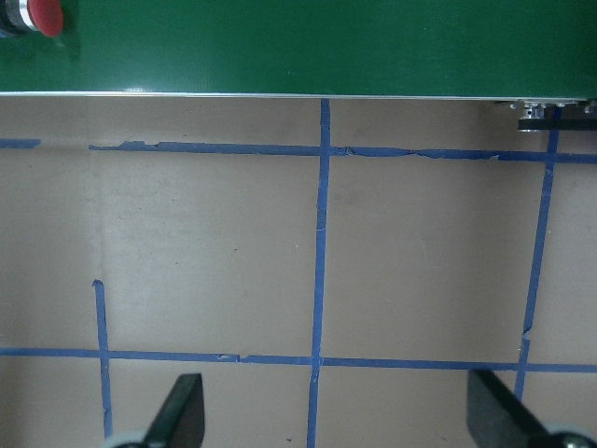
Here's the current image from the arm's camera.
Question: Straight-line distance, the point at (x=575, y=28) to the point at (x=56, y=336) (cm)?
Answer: Around 61.1 cm, point to point.

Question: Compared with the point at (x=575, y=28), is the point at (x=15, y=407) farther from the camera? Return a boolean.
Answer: True

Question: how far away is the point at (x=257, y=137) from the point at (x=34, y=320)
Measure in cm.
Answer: About 33.3 cm apart.

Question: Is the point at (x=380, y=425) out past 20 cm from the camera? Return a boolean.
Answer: True

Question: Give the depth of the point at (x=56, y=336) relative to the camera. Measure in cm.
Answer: Close to 49.7 cm.

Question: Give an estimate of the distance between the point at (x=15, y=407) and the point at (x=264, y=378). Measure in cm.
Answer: I get 30.5 cm.

